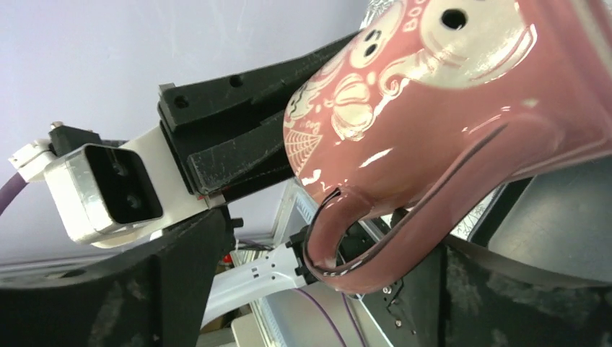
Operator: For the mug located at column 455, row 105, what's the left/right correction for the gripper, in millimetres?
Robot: 43 millimetres to the right
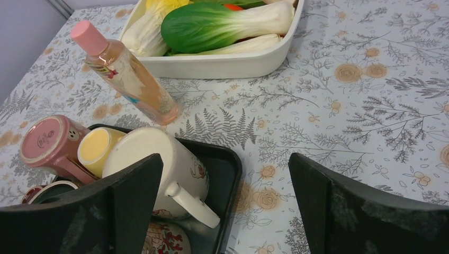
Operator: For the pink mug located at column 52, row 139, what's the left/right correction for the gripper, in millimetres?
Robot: 252 millimetres to the left
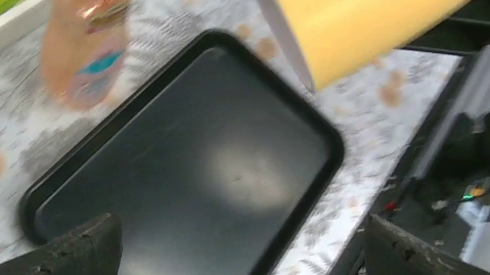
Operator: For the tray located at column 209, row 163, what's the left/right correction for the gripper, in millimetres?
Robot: 40 millimetres to the left
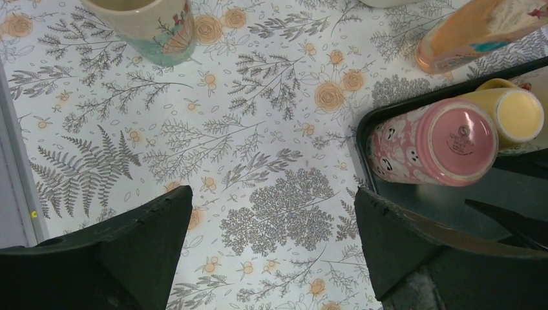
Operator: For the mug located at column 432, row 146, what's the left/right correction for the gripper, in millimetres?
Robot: 149 millimetres to the right
